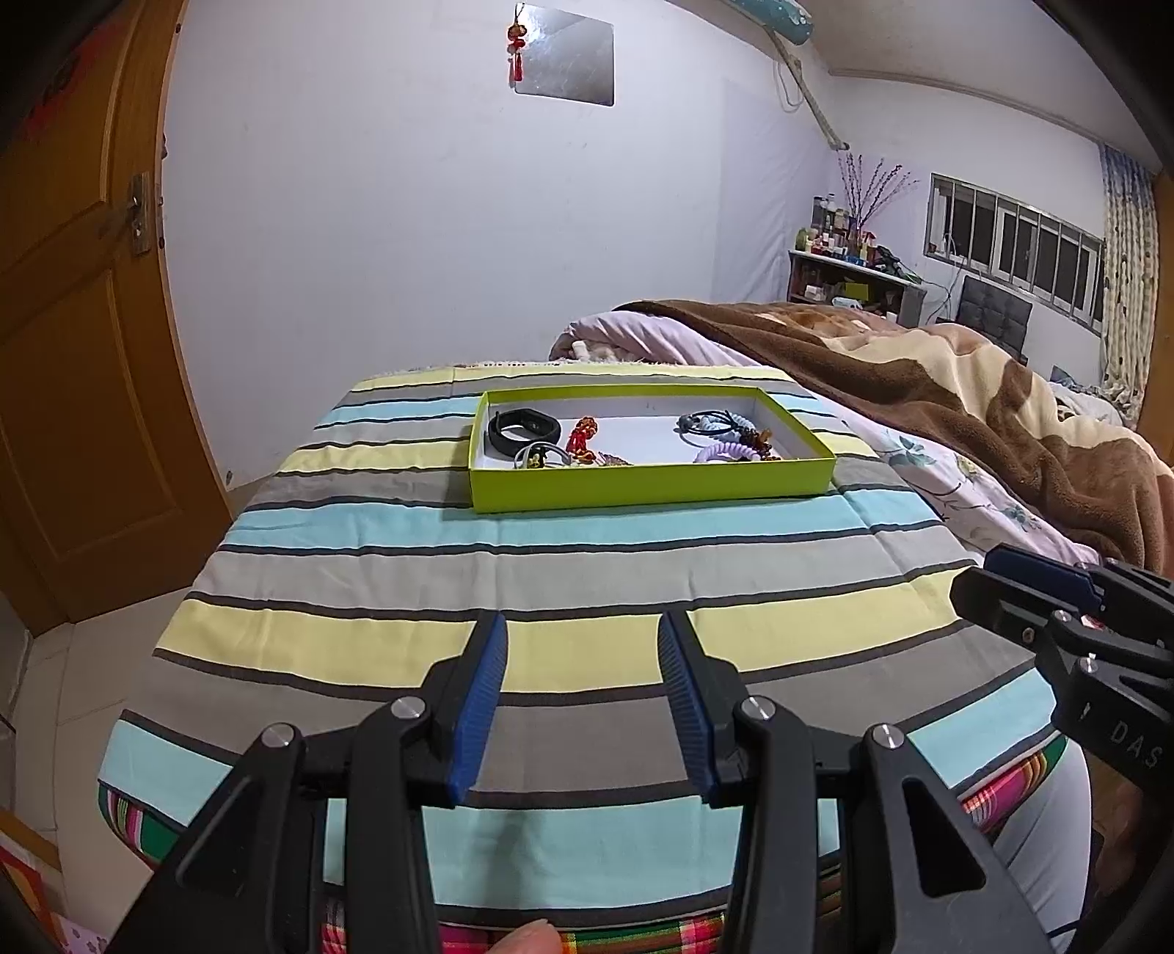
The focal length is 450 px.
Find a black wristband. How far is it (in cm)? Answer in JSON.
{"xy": [544, 428], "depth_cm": 38.4}
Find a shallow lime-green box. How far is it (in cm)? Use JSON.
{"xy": [637, 415], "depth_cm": 43.2}
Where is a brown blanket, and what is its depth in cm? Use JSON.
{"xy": [939, 382], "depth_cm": 63.0}
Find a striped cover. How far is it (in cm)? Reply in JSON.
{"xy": [360, 568], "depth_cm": 25.3}
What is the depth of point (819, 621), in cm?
22.5
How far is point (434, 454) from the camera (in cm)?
36.9
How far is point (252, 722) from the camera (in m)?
0.157
